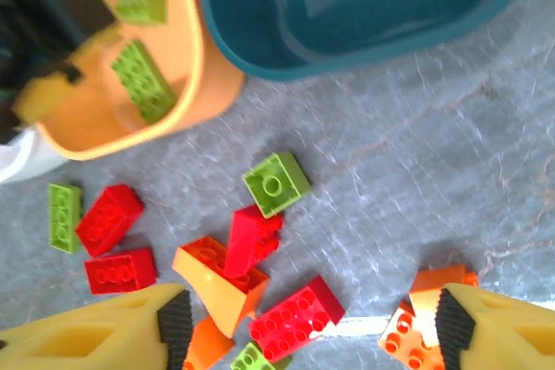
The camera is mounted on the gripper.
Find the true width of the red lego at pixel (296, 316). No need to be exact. Somewhere near 3 cm.
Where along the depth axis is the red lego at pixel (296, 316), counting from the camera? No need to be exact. It's 25 cm away.
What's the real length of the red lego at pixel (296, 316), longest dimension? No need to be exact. It comes to about 7 cm.
